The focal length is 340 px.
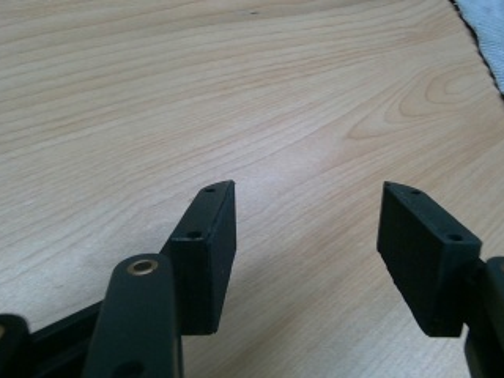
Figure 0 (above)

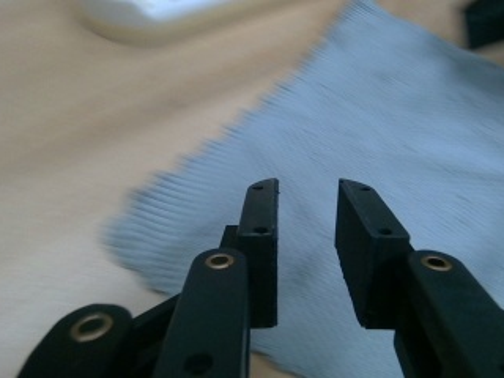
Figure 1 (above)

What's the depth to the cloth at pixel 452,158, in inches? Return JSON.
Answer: {"answer_in": 6.9}
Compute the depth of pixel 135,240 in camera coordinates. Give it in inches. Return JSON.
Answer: {"answer_in": 5.3}
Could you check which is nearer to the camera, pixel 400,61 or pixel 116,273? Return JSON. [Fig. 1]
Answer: {"answer": "pixel 116,273"}
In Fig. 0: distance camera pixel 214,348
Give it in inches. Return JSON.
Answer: {"answer_in": 4.4}
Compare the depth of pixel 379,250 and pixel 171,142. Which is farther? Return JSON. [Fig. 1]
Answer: {"answer": "pixel 171,142"}
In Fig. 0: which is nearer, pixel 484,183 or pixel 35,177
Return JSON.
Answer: {"answer": "pixel 35,177"}
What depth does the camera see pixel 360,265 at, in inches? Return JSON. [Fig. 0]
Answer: {"answer_in": 5.4}
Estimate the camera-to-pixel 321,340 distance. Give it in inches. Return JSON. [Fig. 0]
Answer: {"answer_in": 4.7}
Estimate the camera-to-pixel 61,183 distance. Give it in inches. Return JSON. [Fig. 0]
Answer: {"answer_in": 5.1}
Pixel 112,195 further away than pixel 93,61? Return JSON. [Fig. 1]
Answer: {"answer": false}
